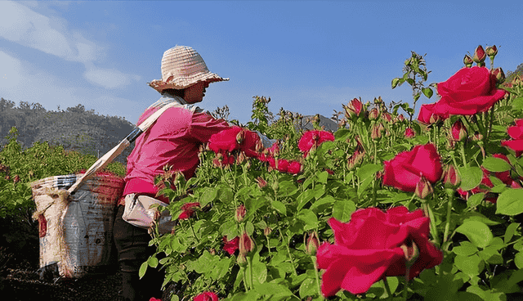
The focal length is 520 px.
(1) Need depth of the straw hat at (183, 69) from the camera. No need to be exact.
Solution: Looks like 2.41 metres.
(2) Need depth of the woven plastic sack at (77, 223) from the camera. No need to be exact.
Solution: Looks like 2.51 metres.
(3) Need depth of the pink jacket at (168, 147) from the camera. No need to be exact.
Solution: Looks like 2.24 metres.
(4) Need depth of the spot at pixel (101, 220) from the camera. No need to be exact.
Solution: Looks like 2.54 metres.
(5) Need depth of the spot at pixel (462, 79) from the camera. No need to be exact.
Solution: Looks like 1.30 metres.
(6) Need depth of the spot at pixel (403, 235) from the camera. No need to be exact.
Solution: Looks like 1.00 metres.
